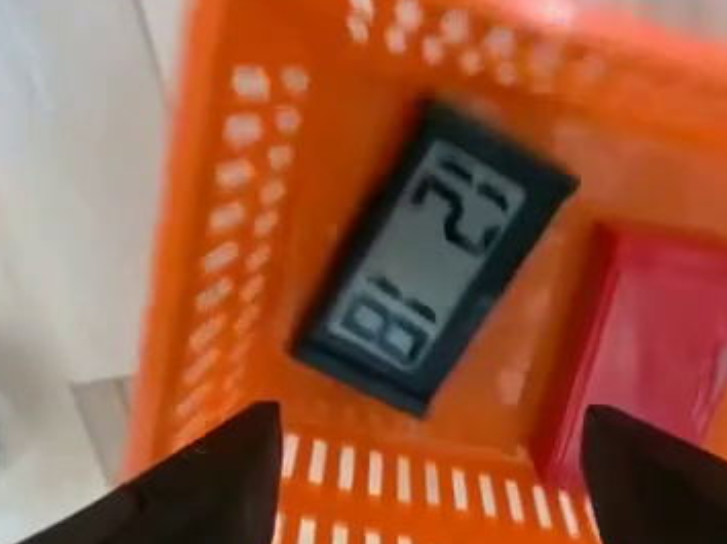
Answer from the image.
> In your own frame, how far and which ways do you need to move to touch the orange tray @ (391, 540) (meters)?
0.006 meters left; 0.039 meters down; 0.021 meters forward.
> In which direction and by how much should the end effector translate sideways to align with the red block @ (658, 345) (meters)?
0.052 meters right.
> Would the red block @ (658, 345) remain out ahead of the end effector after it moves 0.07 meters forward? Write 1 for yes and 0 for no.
0
